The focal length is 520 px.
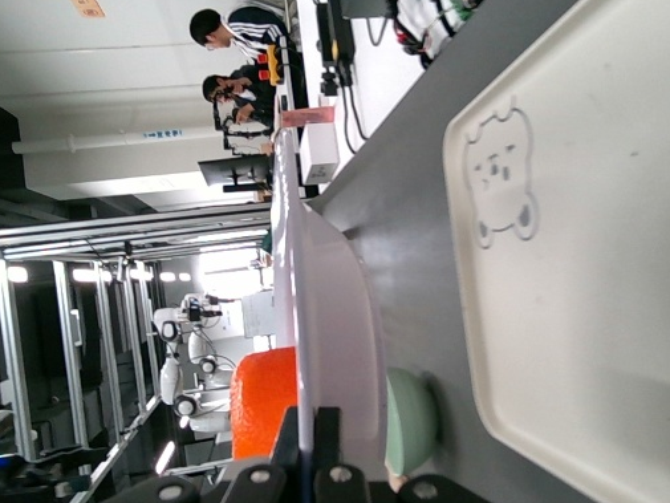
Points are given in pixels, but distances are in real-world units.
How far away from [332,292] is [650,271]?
0.556ft

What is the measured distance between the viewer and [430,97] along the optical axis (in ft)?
1.708

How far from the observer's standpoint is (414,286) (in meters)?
0.644

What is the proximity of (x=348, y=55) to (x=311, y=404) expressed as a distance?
82.8 cm

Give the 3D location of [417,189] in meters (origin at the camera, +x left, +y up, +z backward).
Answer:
(-0.095, 0.072, -0.593)

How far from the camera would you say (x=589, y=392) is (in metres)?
0.302

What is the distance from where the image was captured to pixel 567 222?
1.009ft

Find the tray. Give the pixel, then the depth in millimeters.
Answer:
(625, 315), 265 millimeters

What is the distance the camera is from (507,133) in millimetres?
367

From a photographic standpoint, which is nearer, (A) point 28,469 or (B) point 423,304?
(B) point 423,304

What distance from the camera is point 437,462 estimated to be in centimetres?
62.5

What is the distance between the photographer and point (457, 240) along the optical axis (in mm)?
456

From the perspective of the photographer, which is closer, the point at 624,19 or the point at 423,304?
the point at 624,19

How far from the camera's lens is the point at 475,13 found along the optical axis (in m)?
0.404

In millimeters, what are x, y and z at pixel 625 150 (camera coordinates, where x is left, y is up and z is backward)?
(-144, 50, -254)

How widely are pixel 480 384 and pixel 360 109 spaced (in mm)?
567

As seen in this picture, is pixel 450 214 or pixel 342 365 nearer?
pixel 342 365

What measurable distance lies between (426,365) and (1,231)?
1.323 m
